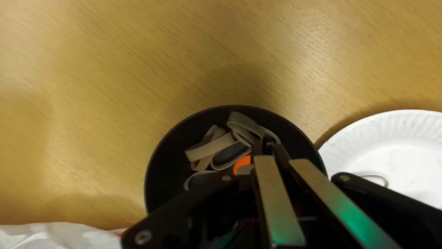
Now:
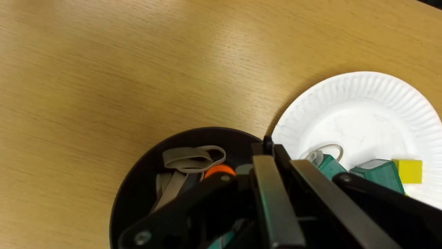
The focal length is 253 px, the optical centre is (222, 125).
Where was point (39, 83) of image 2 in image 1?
[142, 21]
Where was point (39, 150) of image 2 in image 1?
[125, 81]
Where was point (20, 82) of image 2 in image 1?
[126, 15]
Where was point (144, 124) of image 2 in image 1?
[219, 90]
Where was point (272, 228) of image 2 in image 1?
on the gripper
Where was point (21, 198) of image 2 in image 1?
[100, 116]
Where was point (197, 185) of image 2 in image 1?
on the gripper
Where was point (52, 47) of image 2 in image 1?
out of view
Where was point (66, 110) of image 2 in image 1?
[156, 54]
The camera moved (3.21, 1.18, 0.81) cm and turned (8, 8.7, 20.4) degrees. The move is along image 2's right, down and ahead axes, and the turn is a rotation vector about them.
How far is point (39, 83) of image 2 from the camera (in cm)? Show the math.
Same point in image 1: (142, 21)
Lens distortion: small
Corrected for the turn = (142, 21) rotated by (-8, -8.7, -20.4) degrees = (75, 96)
Shift in x = 75 - 39 = 36 px
Pixels from centre = 75 - 222 = -147 px
Depth = (focal length * move right - pixels from centre * move ahead) / shift = (253 * 3.21 - (-147) * 0.81) / 36 = (812.13 - (-119.07)) / 36 = 931.2 / 36 = 25.9 cm
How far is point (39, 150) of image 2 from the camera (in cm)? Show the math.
Same point in image 1: (125, 81)
Lens distortion: small
Corrected for the turn = (125, 81) rotated by (-8, -8.7, -20.4) degrees = (75, 160)
Shift in x = 75 - 39 = 36 px
Pixels from centre = 75 - 222 = -147 px
Depth = (focal length * move right - pixels from centre * move ahead) / shift = (253 * 3.21 - (-147) * 0.81) / 36 = (812.13 - (-119.07)) / 36 = 931.2 / 36 = 25.9 cm
